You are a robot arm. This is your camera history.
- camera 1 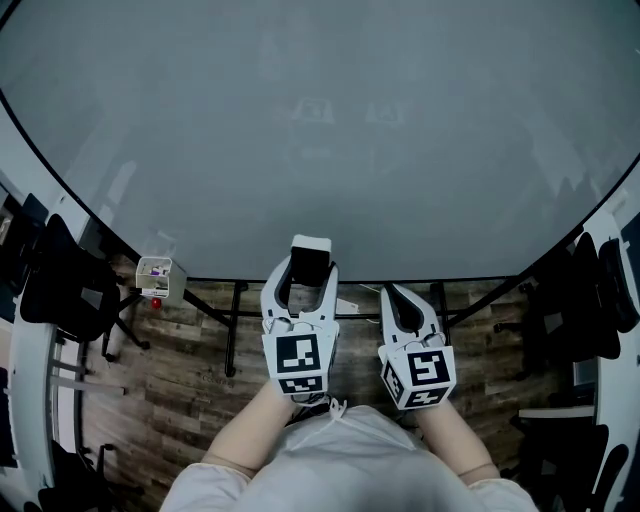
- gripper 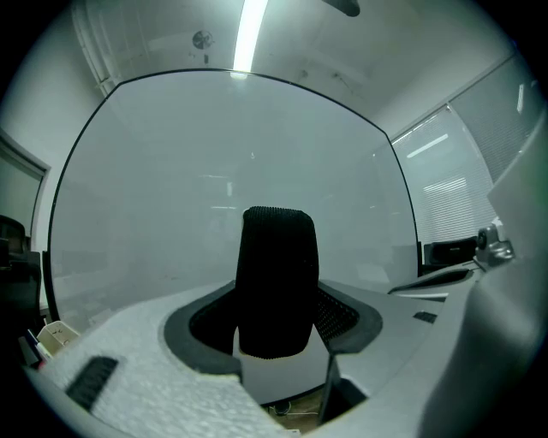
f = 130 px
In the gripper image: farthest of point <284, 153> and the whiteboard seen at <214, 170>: point <284, 153>
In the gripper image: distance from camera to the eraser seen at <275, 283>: 8.8 cm
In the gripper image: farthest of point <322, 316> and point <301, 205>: point <301, 205>
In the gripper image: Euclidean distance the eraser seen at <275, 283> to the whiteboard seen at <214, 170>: 18.0 cm
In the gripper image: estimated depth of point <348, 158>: 29.2 cm
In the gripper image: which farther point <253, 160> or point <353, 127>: point <353, 127>
